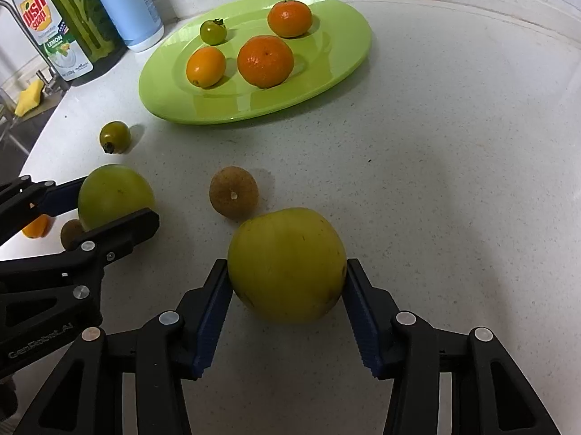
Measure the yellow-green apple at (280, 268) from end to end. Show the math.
Actual size ~ 4.6 cm
Edges: (231, 282), (345, 251)
Apparent size = sqrt((345 - 231)**2 + (282 - 251)**2) = 118 px
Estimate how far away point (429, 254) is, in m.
0.129
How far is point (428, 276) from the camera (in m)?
0.124
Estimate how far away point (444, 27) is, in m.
0.231
